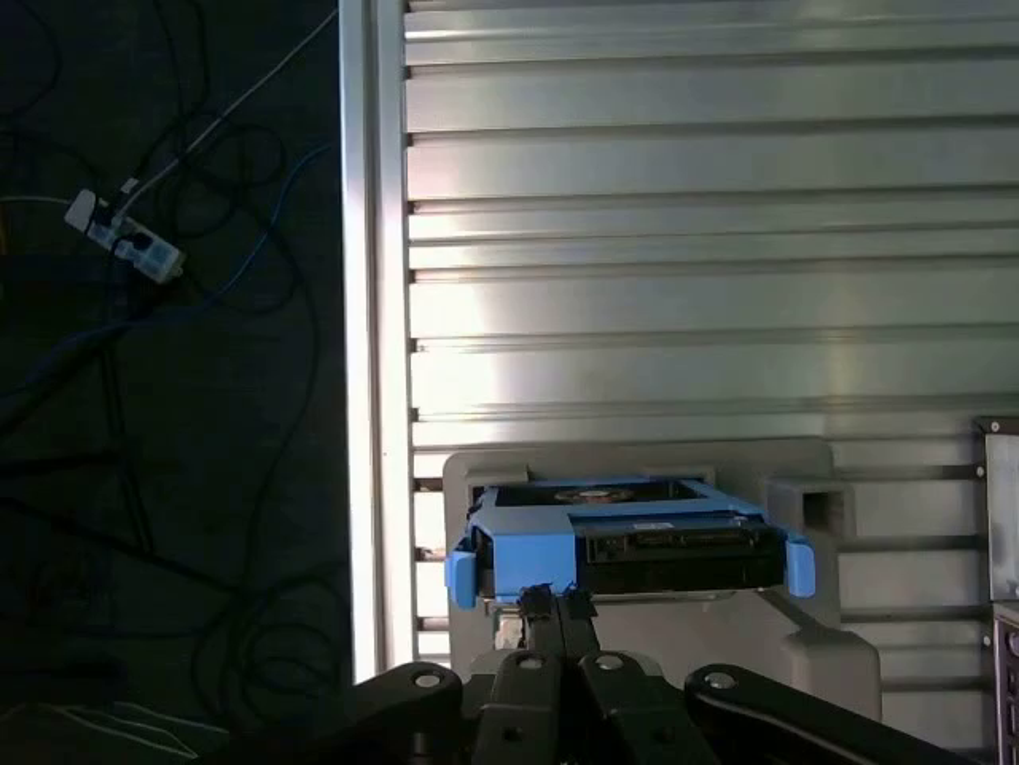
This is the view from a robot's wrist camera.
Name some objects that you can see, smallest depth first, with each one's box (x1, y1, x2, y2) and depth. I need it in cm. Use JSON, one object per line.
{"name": "black cable", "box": [0, 497, 237, 593], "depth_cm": 97.5}
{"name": "black cable", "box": [0, 282, 178, 443], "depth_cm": 101.7}
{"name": "white power strip", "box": [64, 190, 186, 284], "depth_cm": 117.1}
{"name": "black cable", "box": [189, 561, 350, 730], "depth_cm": 117.5}
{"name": "black cable", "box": [191, 166, 346, 728], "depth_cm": 117.7}
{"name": "black cable", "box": [99, 233, 156, 553], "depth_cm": 117.9}
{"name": "blue cable", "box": [0, 145, 331, 398], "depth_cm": 118.4}
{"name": "black cable", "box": [183, 263, 298, 317], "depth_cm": 118.7}
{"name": "black cable", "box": [154, 120, 287, 242], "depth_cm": 119.2}
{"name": "black cable", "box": [0, 128, 105, 190], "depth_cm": 119.3}
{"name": "black cable", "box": [132, 0, 210, 178], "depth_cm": 119.5}
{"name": "black cable", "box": [0, 0, 64, 121], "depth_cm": 120.0}

